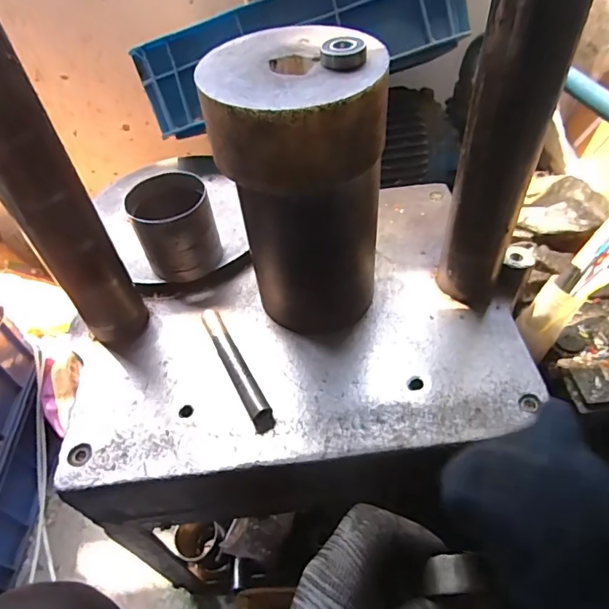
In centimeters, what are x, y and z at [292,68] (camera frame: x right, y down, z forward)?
(-1.0, -18.9, 37.2)

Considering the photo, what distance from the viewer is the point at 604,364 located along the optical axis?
1.765 feet

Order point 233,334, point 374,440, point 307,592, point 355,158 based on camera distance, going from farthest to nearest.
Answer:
point 233,334 > point 374,440 > point 355,158 > point 307,592

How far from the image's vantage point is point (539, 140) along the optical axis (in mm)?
379

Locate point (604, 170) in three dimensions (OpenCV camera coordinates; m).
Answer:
(0.554, -0.247, 0.859)

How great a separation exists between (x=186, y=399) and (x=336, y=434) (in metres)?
0.152

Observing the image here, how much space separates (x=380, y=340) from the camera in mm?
488

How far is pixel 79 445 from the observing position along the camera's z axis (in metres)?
0.435

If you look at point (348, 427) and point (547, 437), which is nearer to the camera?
point (547, 437)

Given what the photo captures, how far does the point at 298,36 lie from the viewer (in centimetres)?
38.4

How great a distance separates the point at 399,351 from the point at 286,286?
13.4cm

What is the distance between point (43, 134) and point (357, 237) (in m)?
0.268

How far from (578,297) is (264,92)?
40.3 cm

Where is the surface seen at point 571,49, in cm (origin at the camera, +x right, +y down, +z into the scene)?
(18.7, -17.8, 32.5)

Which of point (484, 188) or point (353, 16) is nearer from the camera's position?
point (484, 188)

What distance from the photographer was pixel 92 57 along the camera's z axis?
842mm

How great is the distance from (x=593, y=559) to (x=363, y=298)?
303 millimetres

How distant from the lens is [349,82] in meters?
0.326

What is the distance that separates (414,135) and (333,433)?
1.699 ft

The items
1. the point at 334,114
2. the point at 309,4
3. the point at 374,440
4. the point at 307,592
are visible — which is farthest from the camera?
the point at 309,4

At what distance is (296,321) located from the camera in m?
0.494

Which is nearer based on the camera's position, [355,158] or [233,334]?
[355,158]

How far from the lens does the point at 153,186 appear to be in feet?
1.663
